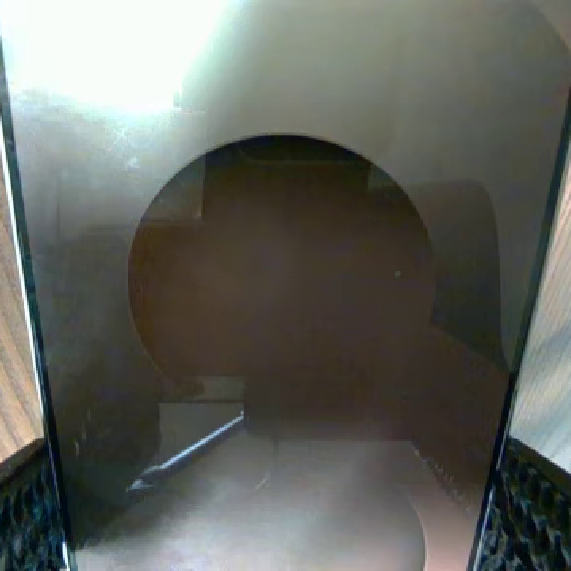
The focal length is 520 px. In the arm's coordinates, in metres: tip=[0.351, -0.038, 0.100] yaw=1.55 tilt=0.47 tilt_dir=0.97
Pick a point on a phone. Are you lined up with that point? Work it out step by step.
Phone: pixel (286, 157)
Spot straight below the gripper: (280, 468)
Error right in the picture ≈ 0.005 m
Error up in the picture ≈ 0.055 m
Picture right, in the arm's axes = (cos(yaw), sin(yaw)) = (cos(1.55), sin(1.55)) = (0.021, 1.000)
Picture up, in the arm's axes = (-sin(yaw), cos(yaw)) = (-1.000, 0.021)
Move = error right · picture right + error up · picture up = 0.005 · (0.021, 1.000) + 0.055 · (-1.000, 0.021) = (-0.055, 0.006) m
Goal = tip + move = (0.351, -0.038) + (-0.055, 0.006) = (0.296, -0.032) m
Distance to move = √((-0.055)² + 0.006²) = 0.055 m
Lined up (within 0.02 m)? 0.055 ≥ 0.02, so no
